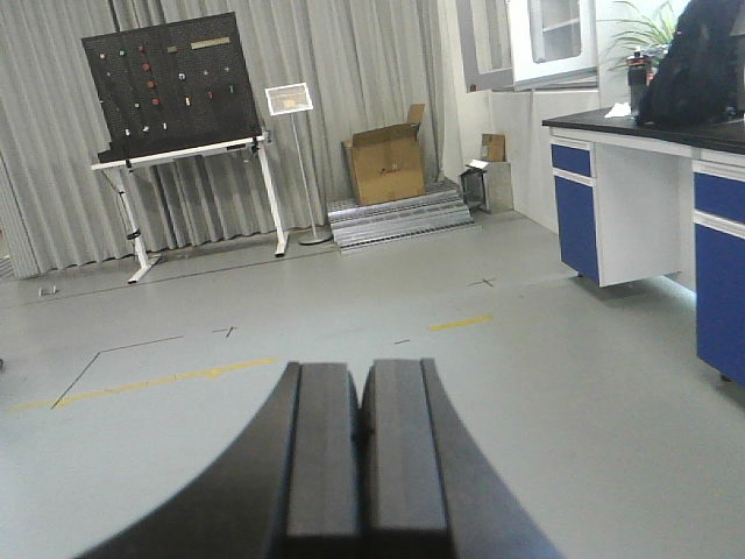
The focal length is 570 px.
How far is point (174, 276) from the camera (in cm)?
398.7
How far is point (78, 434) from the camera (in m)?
2.097
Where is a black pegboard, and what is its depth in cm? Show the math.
Location: (171, 80)
Opposite edges: (100, 98), (246, 74)
Size in pixels = √((246 − 100)² + (98 − 74)²) = 148 px
Actual size ≈ 95.9 cm
Depth = focal length × actual size / size in pixels = 570 × 95.9 / 148 = 369.3 cm
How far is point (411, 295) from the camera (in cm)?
289.5
